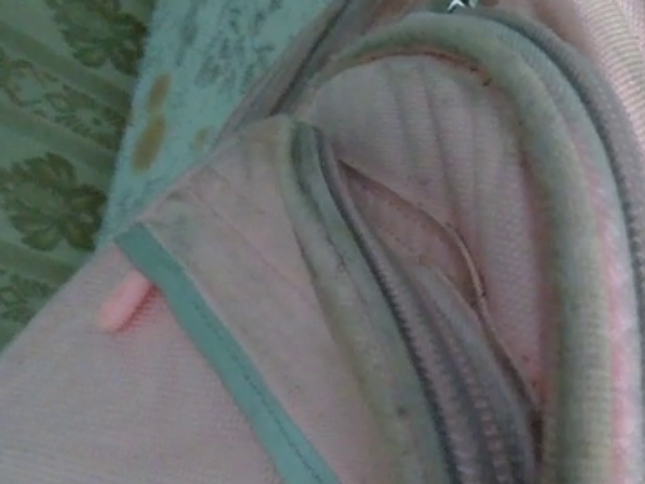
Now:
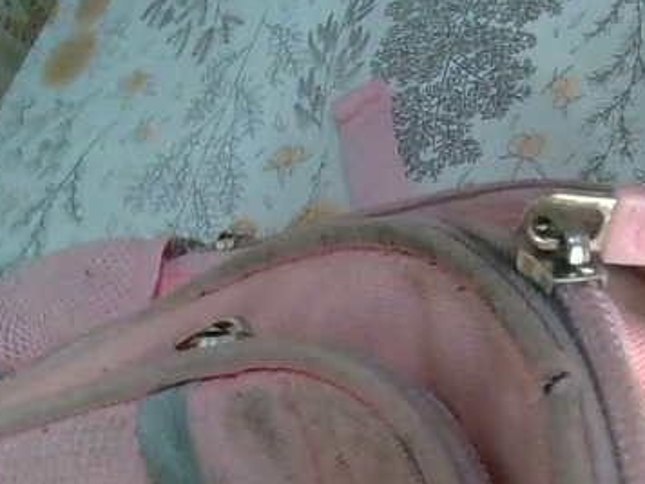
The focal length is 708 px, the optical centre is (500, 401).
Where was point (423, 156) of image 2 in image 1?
hidden
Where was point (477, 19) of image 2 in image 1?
out of view
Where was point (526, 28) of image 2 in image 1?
out of view
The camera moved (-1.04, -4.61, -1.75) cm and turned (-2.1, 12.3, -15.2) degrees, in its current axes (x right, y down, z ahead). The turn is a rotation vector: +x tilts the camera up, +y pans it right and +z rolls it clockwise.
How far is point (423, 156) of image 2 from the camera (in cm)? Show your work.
Same point in image 1: hidden, so can't triangulate
Estimated depth ≈ 29.4 cm
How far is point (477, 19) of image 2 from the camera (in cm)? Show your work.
Same point in image 1: out of view, so can't triangulate
Estimated depth ≈ 31.1 cm
